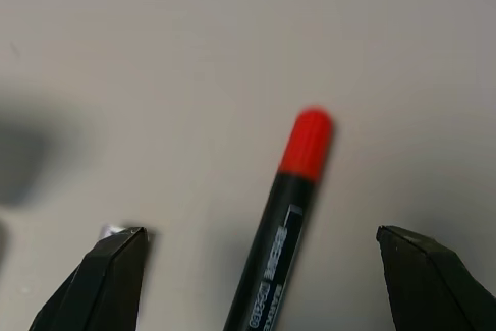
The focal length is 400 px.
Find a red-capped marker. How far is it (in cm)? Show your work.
Pixel: (256, 306)
Edge pixels: (251, 245), (293, 260)
Apparent size = sqrt((293 - 251)**2 + (260 - 245)**2) = 45 px
Physical size ~ 1.8 cm
Depth = focal length * physical size / apparent size = 400 * 1.8 / 45 = 16.0 cm
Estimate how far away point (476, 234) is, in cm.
16.5
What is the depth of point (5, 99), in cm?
20.9
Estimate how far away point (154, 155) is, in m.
0.190
